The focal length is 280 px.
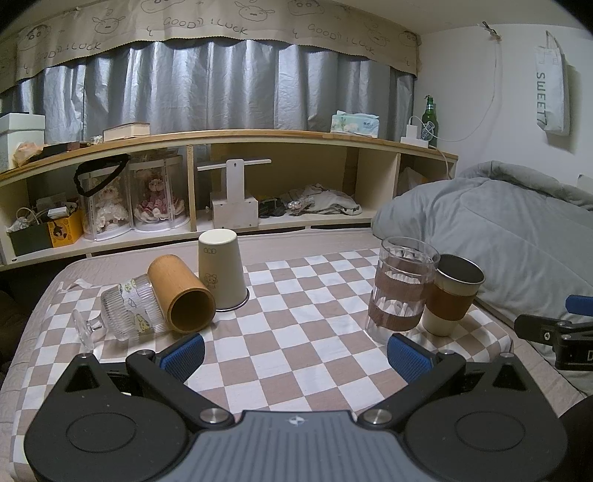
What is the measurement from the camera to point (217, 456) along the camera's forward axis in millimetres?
46

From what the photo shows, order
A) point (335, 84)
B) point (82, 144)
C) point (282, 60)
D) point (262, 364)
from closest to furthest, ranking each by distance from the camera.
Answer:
point (262, 364)
point (82, 144)
point (282, 60)
point (335, 84)

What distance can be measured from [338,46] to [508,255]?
1.03 metres

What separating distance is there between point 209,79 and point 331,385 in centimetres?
105.1

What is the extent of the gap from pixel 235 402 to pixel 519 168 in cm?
98.9

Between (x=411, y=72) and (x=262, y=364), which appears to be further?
(x=411, y=72)

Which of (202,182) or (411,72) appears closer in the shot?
(202,182)

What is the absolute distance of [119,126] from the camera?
0.57m

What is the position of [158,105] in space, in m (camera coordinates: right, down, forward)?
(-0.497, -0.593, 0.777)

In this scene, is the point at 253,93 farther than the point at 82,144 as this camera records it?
Yes

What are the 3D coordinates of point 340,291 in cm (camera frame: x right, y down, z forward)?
(7.4, 3.5, 46.3)

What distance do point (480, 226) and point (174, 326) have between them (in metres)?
0.70

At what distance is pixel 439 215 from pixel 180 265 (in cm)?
67.0

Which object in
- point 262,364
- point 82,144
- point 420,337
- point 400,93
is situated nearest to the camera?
point 262,364

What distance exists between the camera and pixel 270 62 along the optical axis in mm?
848

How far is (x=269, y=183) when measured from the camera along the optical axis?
1.02 metres

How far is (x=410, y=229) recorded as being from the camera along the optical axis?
2.523ft

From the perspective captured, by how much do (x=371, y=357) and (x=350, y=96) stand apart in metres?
1.13

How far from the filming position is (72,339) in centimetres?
29.8

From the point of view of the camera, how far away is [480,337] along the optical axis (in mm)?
358

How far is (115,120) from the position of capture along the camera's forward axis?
2.461ft

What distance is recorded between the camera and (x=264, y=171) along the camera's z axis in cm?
99.5

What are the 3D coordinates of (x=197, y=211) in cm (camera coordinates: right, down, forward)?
(-34.4, -20.9, 91.2)
